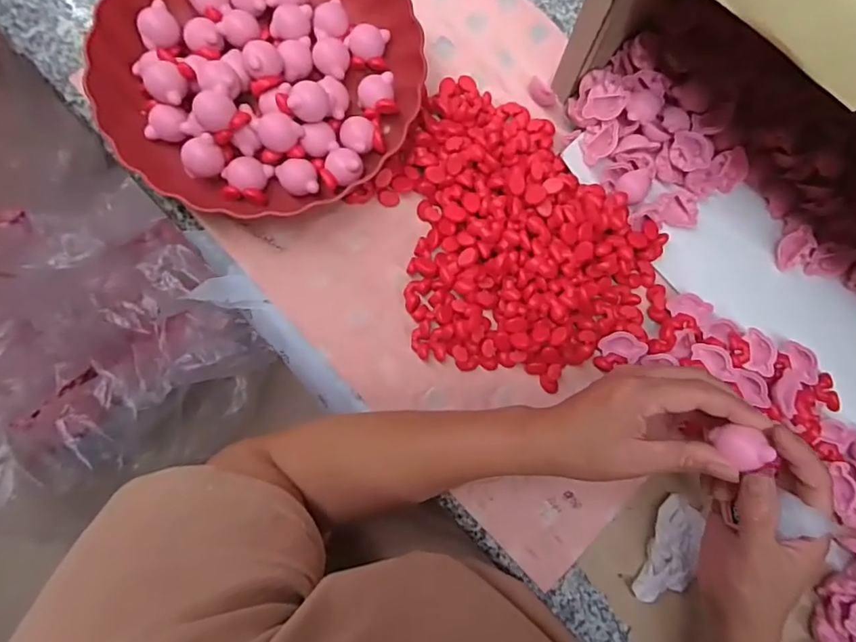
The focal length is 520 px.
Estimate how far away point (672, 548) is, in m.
0.40
